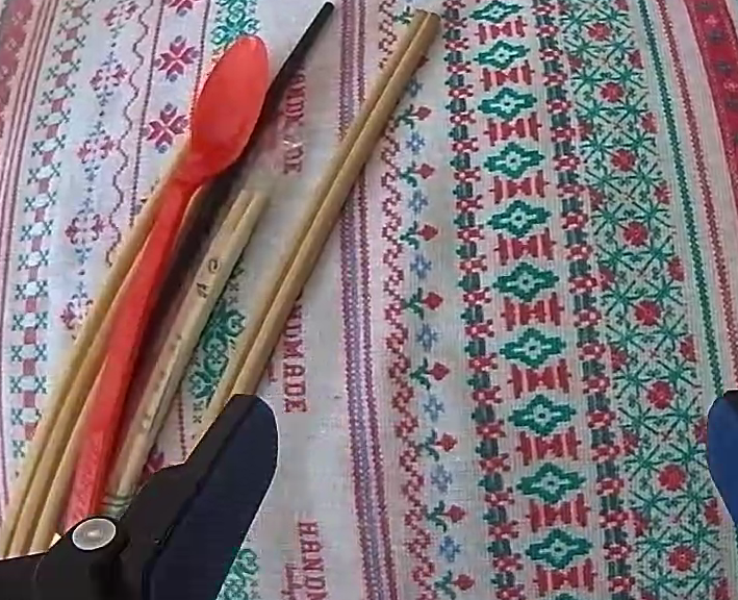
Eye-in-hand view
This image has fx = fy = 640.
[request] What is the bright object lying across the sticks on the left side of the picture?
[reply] It is a red plastic spoon.
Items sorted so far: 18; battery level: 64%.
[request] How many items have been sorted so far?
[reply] 18 items
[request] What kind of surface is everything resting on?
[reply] A patterned cloth
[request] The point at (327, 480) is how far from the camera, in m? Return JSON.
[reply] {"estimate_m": 0.172}
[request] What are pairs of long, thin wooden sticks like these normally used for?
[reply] Picking up food
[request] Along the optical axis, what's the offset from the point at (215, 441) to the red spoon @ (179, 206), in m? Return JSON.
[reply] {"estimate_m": 0.088}
